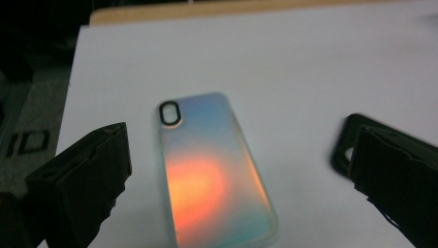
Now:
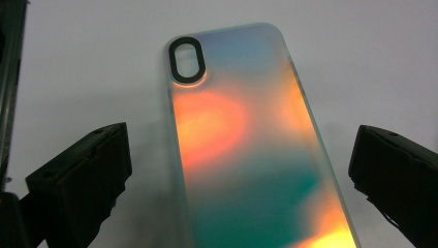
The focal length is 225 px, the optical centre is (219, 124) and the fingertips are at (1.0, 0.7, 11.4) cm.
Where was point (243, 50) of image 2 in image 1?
[205, 107]
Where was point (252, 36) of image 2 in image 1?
[210, 100]
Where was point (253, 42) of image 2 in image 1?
[211, 103]
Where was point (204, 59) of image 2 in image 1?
[180, 112]
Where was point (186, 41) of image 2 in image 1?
[170, 102]
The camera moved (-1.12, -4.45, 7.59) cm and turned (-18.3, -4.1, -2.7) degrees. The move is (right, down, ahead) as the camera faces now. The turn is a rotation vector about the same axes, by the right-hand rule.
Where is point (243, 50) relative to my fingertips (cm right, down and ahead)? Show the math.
Same point in image 1: (205, 107)
Lens distortion: small
Corrected for the turn = (205, 107) rotated by (18.3, 4.1, 2.7) degrees = (223, 30)
Shift in x = 223 - 243 = -20 px
Pixels from centre = 223 - 219 = 4 px
Depth = (focal length * move right - pixels from centre * move ahead) / shift = (225 * (-1.12) - 4 * 7.59) / (-20) = (-252 - 30.36) / (-20) = -282.36 / (-20) = 14.1 cm
Right of the camera = (x - centre x) * depth / focal length = (243 - 219) * 14.1 / 225 = 1.5 cm
Down from the camera = (y - centre y) * depth / focal length = (50 - 124) * 14.1 / 225 = -4.6 cm
Offset = (right, down, depth) - fingertips = (1.5, -4.6, 14.1) - (1.0, 0.7, 11.4) = (0.5, -5.3, 2.7) cm
Is that point where the fingertips would close? no
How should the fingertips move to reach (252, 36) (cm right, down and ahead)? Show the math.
Same point in image 1: (210, 100)
Lens distortion: small
Corrected for the turn = (210, 100) rotated by (18.3, 4.1, 2.7) degrees = (229, 22)
Shift in x = 229 - 252 = -23 px
Pixels from centre = 229 - 219 = 10 px
Depth = (focal length * move right - pixels from centre * move ahead) / shift = (225 * (-1.12) - 10 * 7.59) / (-23) = (-252 - 75.9) / (-23) = -327.9 / (-23) = 14.3 cm
Right of the camera = (x - centre x) * depth / focal length = (252 - 219) * 14.3 / 225 = 2.1 cm
Down from the camera = (y - centre y) * depth / focal length = (36 - 124) * 14.3 / 225 = -5.6 cm
Offset = (right, down, depth) - fingertips = (2.1, -5.6, 14.3) - (1.0, 0.7, 11.4) = (1.1, -6.3, 2.9) cm
Is that point where the fingertips would close? no
